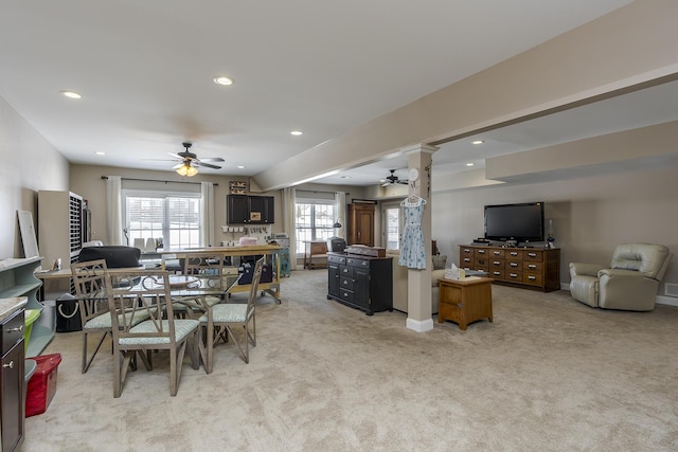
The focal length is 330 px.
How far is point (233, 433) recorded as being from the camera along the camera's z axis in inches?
80.2

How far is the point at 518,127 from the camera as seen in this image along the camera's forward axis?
421 cm

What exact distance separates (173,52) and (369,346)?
320 cm

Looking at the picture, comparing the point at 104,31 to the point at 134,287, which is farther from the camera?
the point at 134,287

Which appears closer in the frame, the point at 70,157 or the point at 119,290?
the point at 119,290

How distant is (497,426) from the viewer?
2.10 metres

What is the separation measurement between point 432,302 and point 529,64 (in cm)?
296

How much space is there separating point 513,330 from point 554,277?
10.3 ft

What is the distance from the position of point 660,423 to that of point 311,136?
14.9 feet

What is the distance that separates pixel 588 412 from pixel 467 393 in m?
0.77

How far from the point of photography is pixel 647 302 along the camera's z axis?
475cm

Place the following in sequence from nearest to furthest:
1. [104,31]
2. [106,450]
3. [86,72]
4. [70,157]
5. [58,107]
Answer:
[106,450] < [104,31] < [86,72] < [58,107] < [70,157]

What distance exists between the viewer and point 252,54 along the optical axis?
2.57 meters

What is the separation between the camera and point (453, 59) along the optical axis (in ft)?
8.80

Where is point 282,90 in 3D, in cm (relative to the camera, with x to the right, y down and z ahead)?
(-56, -135, 326)

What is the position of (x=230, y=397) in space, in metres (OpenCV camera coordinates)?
(-0.81, 1.29, 2.46)

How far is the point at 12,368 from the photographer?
1.65 metres

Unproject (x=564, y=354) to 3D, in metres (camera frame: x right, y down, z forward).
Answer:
(2.24, 1.27, 3.26)

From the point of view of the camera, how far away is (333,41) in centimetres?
241

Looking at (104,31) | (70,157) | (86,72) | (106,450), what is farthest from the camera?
(70,157)

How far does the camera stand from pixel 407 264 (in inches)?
158

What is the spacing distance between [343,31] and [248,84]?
122cm

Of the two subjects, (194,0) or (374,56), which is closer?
(194,0)
